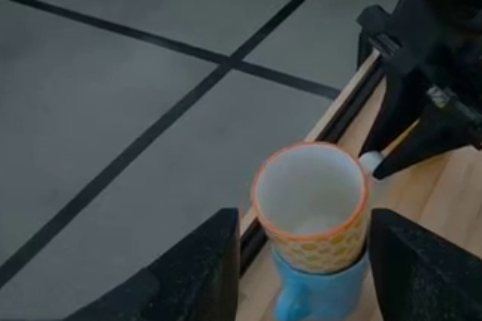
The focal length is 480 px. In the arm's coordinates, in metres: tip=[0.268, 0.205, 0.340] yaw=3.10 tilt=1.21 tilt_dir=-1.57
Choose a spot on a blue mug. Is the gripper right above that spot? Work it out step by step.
Blue mug: at (314, 291)
Where the gripper would land: below the picture
Gap right in the picture: about -0.005 m
Gap up in the picture: about 0.157 m
Picture right, in the arm's axes = (cos(yaw), sin(yaw)) = (cos(3.10), sin(3.10)) = (-0.999, 0.042)
Picture up, in the arm's axes = (-sin(yaw), cos(yaw)) = (-0.042, -0.999)
Move = gap right * picture right + gap up * picture up = -0.005 * (-0.999, 0.042) + 0.157 * (-0.042, -0.999) = (-0.002, -0.157) m
New position = tip + move = (0.268, 0.205) + (-0.002, -0.157) = (0.266, 0.048) m
Length of the move = sqrt((-0.002)^2 + (-0.157)^2) = 0.157 m
Lined up (within 0.02 m)? 0.157 >= 0.02, so no
